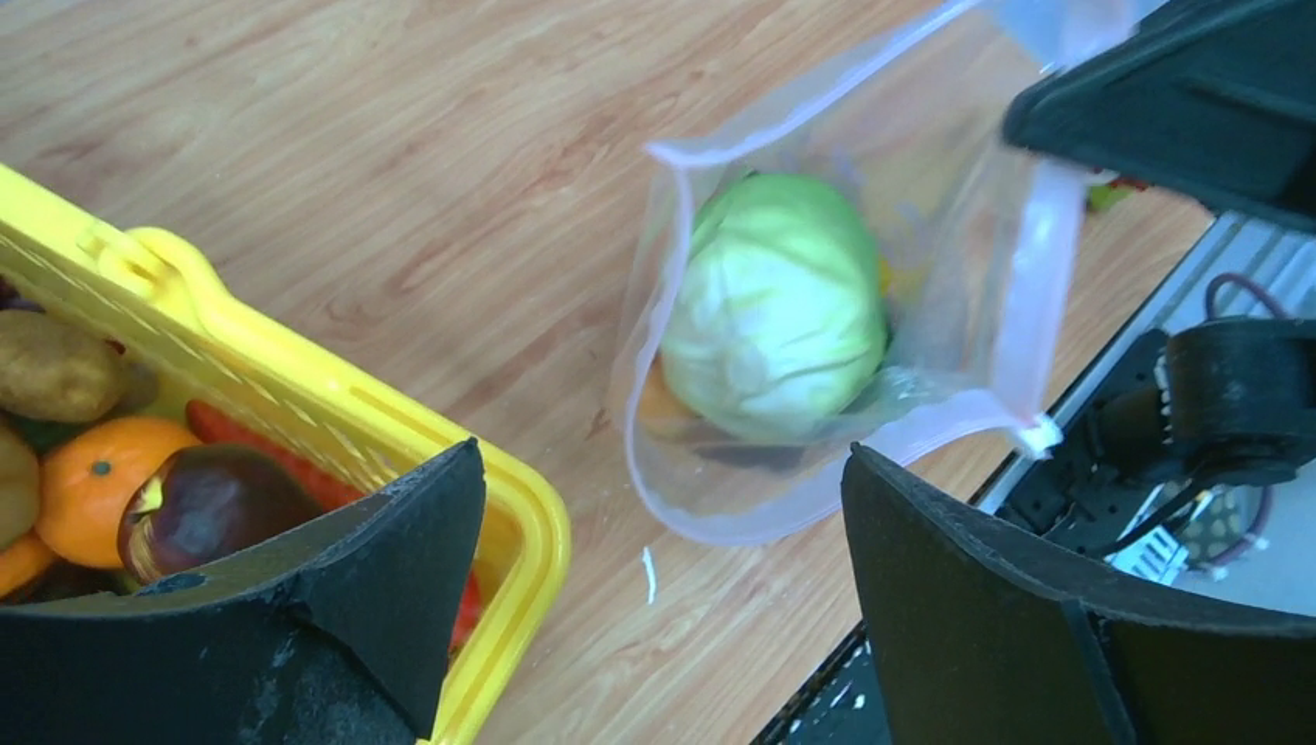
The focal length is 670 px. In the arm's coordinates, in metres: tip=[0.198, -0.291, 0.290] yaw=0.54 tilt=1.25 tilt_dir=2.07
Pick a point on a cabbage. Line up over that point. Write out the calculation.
Cabbage: pixel (776, 303)
Going straight down, the gripper lands at: (612, 564)
Gap right in the picture ≈ 0.040 m
Gap up in the picture ≈ 0.063 m
Picture right, in the arm's axes = (cos(yaw), sin(yaw)) = (cos(0.54), sin(0.54)) = (0.858, 0.514)
Picture up, in the arm's axes = (-sin(yaw), cos(yaw)) = (-0.514, 0.858)
Move = gap right × picture right + gap up × picture up = 0.040 × (0.858, 0.514) + 0.063 × (-0.514, 0.858) = (0.002, 0.075) m
New position = tip + move = (0.198, -0.291) + (0.002, 0.075) = (0.200, -0.216) m
Length of the move = √(0.002² + 0.075²) = 0.075 m
Lined up to begin with (within 0.02 m)? 0.075 ≥ 0.02, so no
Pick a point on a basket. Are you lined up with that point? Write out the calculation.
Basket: pixel (359, 410)
Going straight down, the gripper lands at: (612, 564)
Gap right in the picture ≈ -0.079 m
Gap up in the picture ≈ 0.018 m
Picture right, in the arm's axes = (cos(yaw), sin(yaw)) = (cos(0.54), sin(0.54)) = (0.858, 0.514)
Picture up, in the arm's axes = (-sin(yaw), cos(yaw)) = (-0.514, 0.858)
Move = gap right × picture right + gap up × picture up = -0.079 × (0.858, 0.514) + 0.018 × (-0.514, 0.858) = (-0.077, -0.025) m
New position = tip + move = (0.198, -0.291) + (-0.077, -0.025) = (0.121, -0.316) m
Length of the move = √((-0.077)² + (-0.025)²) = 0.081 m
Lined up (within 0.02 m)? 0.081 ≥ 0.02, so no
